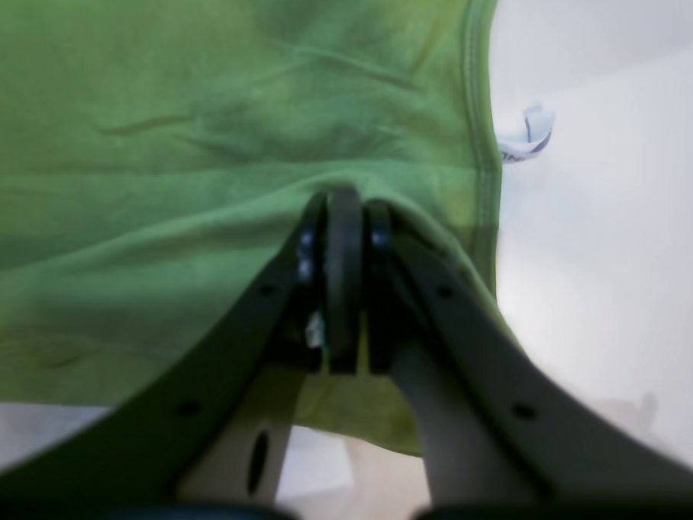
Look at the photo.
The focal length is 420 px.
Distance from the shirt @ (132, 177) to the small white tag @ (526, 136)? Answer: 14.1 cm
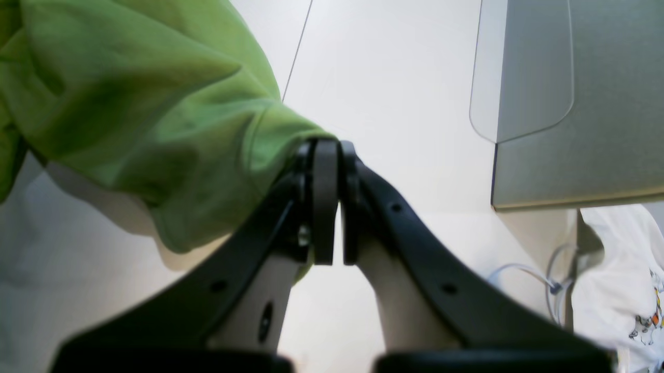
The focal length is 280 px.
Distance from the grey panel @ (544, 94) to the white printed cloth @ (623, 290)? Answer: 40.3 cm
